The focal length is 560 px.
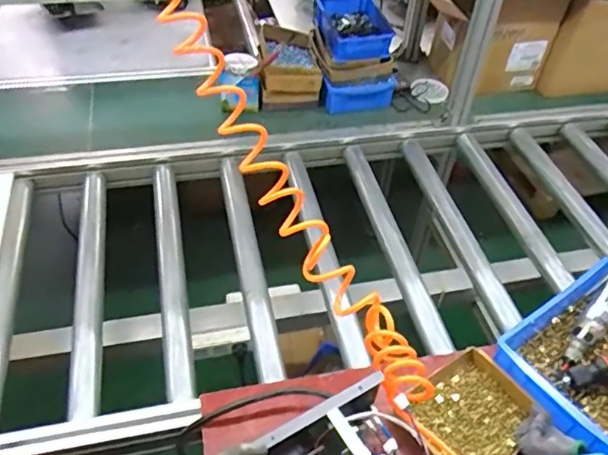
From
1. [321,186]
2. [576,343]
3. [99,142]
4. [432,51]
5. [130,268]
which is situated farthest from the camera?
[321,186]

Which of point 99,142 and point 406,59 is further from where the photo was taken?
point 406,59

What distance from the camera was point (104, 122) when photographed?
1408mm

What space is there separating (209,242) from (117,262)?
41.3 centimetres

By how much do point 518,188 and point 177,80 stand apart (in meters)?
1.481

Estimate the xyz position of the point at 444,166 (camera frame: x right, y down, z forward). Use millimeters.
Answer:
(375, -164, 1497)

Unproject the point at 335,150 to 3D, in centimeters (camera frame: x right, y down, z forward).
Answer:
(7.9, -19.0, 139.0)

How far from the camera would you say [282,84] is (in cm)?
134.9

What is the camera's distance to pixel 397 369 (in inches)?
28.22

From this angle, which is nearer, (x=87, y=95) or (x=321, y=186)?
(x=87, y=95)

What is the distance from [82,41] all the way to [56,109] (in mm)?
311

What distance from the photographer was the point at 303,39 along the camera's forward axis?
1437 millimetres

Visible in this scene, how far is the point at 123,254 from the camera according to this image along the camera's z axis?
183.1 cm

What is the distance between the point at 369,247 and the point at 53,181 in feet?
4.345

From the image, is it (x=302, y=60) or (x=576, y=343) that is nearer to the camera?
(x=576, y=343)

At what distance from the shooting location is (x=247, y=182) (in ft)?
4.213

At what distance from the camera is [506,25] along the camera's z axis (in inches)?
54.45

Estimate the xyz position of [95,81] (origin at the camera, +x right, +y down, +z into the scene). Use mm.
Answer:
(-574, -400, 1541)

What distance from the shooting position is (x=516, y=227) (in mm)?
1236

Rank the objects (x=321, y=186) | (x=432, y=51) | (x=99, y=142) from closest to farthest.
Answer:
1. (x=99, y=142)
2. (x=432, y=51)
3. (x=321, y=186)

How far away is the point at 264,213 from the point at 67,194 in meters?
0.482

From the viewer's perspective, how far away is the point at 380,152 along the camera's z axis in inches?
56.48

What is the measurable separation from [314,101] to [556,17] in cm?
64.2
